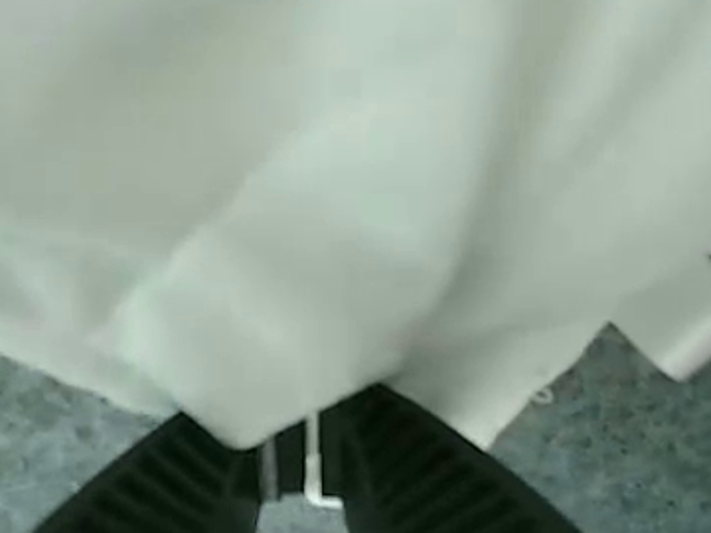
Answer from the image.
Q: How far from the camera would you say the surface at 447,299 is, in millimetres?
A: 151
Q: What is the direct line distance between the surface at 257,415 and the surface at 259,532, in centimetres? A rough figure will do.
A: 2
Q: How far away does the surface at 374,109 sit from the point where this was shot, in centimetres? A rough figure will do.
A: 14
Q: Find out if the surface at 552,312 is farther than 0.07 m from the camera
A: Yes.
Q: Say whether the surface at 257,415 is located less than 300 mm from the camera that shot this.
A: Yes.
